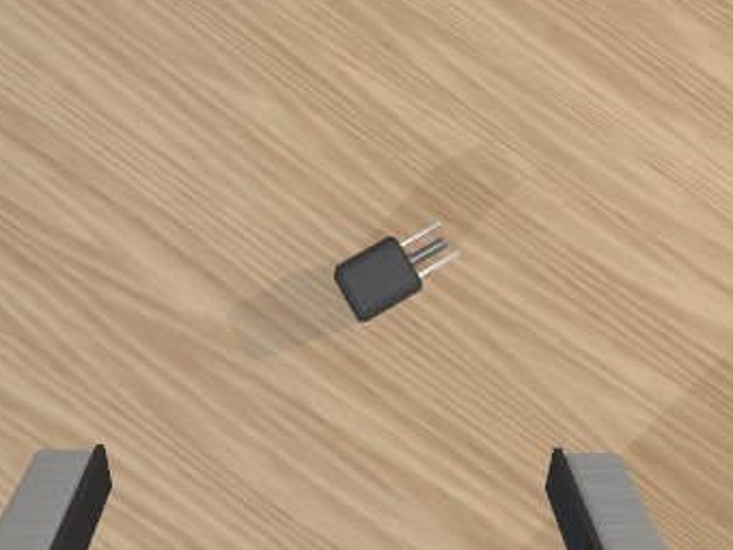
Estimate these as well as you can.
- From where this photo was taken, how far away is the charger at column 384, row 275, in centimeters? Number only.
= 23
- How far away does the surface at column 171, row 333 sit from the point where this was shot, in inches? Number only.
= 10
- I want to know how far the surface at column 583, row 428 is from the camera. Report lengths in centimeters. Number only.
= 27
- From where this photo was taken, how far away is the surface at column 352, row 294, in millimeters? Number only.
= 232
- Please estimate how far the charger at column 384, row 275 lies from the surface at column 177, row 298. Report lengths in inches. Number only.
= 3
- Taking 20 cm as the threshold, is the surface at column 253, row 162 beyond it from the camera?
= yes
